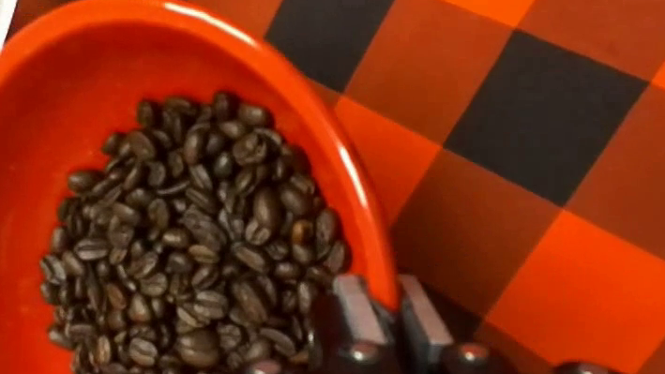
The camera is 223 millimeters above the table.
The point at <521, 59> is 0 millimeters above the table.
